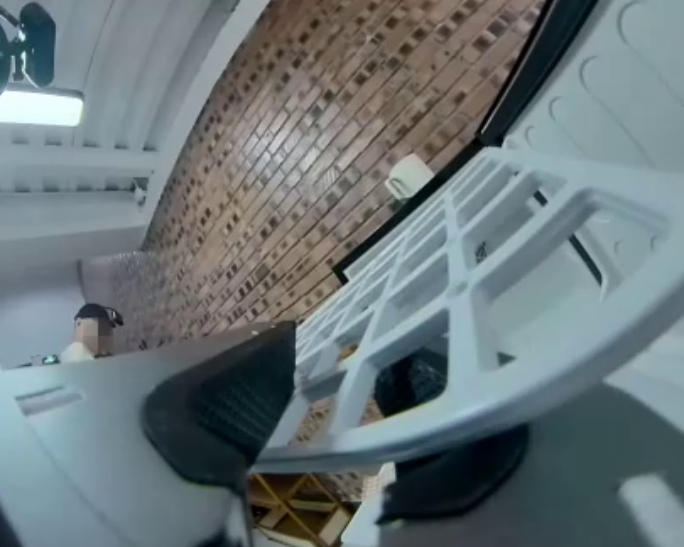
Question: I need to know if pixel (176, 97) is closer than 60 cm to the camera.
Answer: no

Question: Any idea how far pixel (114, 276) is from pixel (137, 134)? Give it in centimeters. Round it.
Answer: 223 cm

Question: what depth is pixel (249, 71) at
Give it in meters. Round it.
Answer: 0.91 m

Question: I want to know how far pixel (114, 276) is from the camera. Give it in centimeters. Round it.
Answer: 269 cm

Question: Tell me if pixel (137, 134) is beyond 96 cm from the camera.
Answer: yes

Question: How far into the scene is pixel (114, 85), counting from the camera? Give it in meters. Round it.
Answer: 0.94 m

